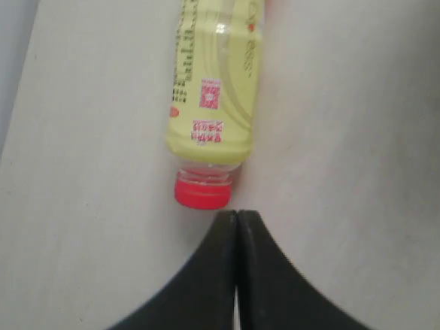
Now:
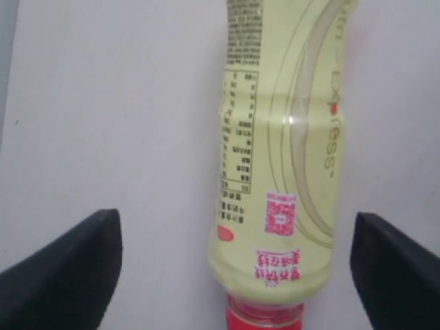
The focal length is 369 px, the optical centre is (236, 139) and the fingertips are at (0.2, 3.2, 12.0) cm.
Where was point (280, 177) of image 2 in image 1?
[210, 68]
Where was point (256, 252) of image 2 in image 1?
[193, 122]
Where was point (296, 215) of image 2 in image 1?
[220, 96]
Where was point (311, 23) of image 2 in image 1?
out of view
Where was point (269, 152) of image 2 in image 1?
[203, 51]
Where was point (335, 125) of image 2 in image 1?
[252, 38]
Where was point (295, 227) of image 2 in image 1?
[219, 103]
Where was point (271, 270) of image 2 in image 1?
[201, 133]
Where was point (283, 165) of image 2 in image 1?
[212, 59]
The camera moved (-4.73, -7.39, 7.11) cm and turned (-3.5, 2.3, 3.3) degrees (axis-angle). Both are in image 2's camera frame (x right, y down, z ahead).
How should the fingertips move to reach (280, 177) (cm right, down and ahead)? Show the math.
Same point in image 1: (210, 68)
Lens distortion: small
Without the rotation = (210, 68) rotated by (3.5, -2.3, -3.3) degrees = (190, 46)
Shift in y = 46 - 177 = -131 px
Pixels from centre = 46 - 139 = -93 px
Depth = (focal length * move down - pixels from centre * move ahead) / shift = (369 * (-7.39) - (-93) * 7.11) / (-131) = (-2726.91 - (-661.23)) / (-131) = -2065.68 / (-131) = 15.8 cm
Right of the camera = (x - centre x) * depth / focal length = (280 - 236) * 15.8 / 369 = 1.9 cm
Down from the camera = (y - centre y) * depth / focal length = (177 - 139) * 15.8 / 369 = 1.6 cm
From the fingertips = (right, down, depth) - fingertips = (1.9, 1.6, 15.8) - (0.2, 3.2, 12.0) = (1.7, -1.6, 3.8) cm
Is that point where the fingertips would close? no
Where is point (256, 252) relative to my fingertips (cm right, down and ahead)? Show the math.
Same point in image 1: (193, 122)
Lens distortion: small
Without the rotation = (193, 122) rotated by (3.5, -2.3, -3.3) degrees = (176, 102)
Shift in y = 102 - 252 = -150 px
Pixels from centre = 102 - 139 = -37 px
Depth = (focal length * move down - pixels from centre * move ahead) / shift = (369 * (-7.39) - (-37) * 7.11) / (-150) = (-2726.91 - (-263.07)) / (-150) = -2463.84 / (-150) = 16.4 cm
Right of the camera = (x - centre x) * depth / focal length = (256 - 236) * 16.4 / 369 = 0.9 cm
Down from the camera = (y - centre y) * depth / focal length = (252 - 139) * 16.4 / 369 = 5.0 cm
From the fingertips = (right, down, depth) - fingertips = (0.9, 5.0, 16.4) - (0.2, 3.2, 12.0) = (0.7, 1.8, 4.4) cm
Is that point where the fingertips would close? no
